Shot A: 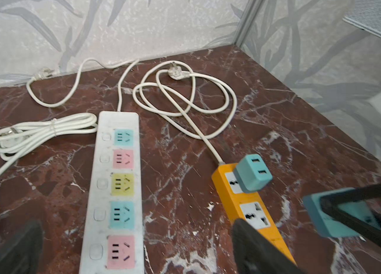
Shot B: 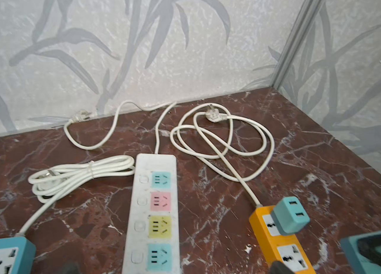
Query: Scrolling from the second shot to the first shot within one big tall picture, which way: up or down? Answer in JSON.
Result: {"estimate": "down"}
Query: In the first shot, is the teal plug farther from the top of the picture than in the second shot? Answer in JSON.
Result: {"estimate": "no"}
